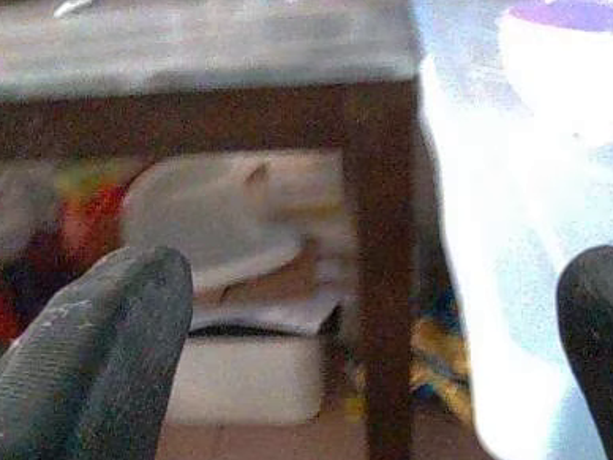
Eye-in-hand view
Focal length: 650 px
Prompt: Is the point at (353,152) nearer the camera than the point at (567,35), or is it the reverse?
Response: the point at (567,35)

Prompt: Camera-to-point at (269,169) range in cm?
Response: ~119.1 centimeters

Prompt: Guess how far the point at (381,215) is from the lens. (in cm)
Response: ~66.5 centimeters

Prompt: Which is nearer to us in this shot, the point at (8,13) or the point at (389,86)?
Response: the point at (389,86)

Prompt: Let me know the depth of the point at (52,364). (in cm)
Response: ~6.6 centimeters

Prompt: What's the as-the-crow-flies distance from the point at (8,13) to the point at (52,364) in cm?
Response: ~98.6 centimeters

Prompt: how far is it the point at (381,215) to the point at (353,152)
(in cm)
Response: ~7.7 centimeters

